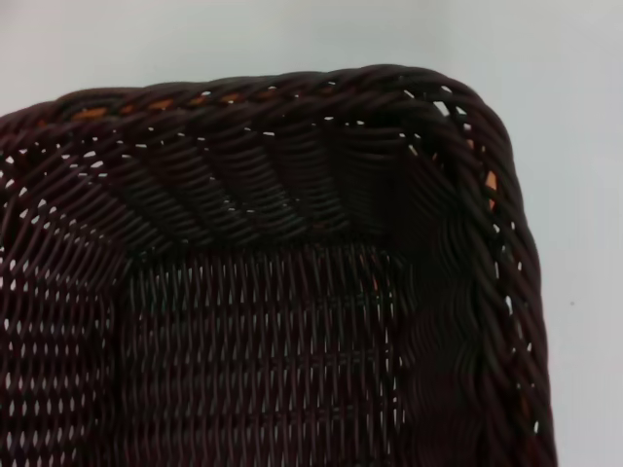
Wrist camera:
What's the distance from my viewpoint to point x=565, y=256?
Answer:
About 12 inches
What's the range from the camera to point x=207, y=67?
Answer:
About 14 inches
Point x=154, y=55 closer than 6 inches to the lens?
Answer:
No
In the actual world, point x=207, y=67 is how far from point x=435, y=23?
Answer:
About 5 inches
Can you tell if point x=149, y=35 is more than 10 inches away from the camera?
Answer:
Yes
Along the viewing direction, how far away is point x=542, y=54?
Answer:
About 13 inches
Distance, point x=542, y=54 to point x=565, y=256?
Answer:
About 4 inches
